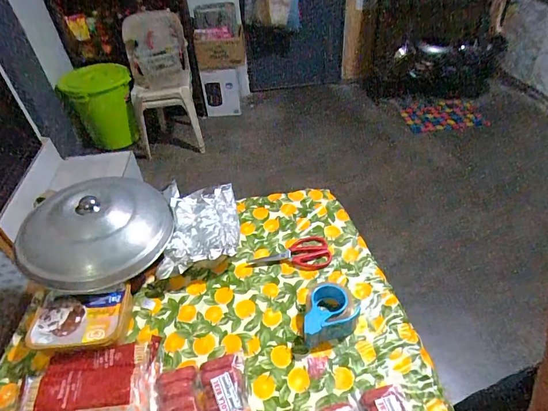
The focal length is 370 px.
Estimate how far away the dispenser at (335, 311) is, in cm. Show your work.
Opposite edges: (328, 282), (328, 341)
Actual size parallel to the image plane ~ 13.0 cm
Apparent size = 341 - 282 = 59 px
Distance = focal length * actual size / apparent size = 370 * 13.0 / 59 = 81.5 cm
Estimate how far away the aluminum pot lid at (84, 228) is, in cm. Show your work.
Opposite edges: (16, 234), (172, 234)
Actual size parallel to the image plane ~ 39.2 cm
Apparent size = 172 - 16 = 156 px
Distance = focal length * actual size / apparent size = 370 * 39.2 / 156 = 93.0 cm
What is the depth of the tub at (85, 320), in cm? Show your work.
Opposite edges: (31, 324), (129, 313)
Actual size parallel to the image plane ~ 21.9 cm
Apparent size = sqrt((129 - 31)**2 + (324 - 313)**2) = 99 px
Distance = focal length * actual size / apparent size = 370 * 21.9 / 99 = 81.8 cm
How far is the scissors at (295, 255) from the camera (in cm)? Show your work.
Opposite edges: (247, 262), (331, 262)
Actual size parallel to the image plane ~ 22.0 cm
Apparent size = 331 - 247 = 84 px
Distance = focal length * actual size / apparent size = 370 * 22.0 / 84 = 96.9 cm
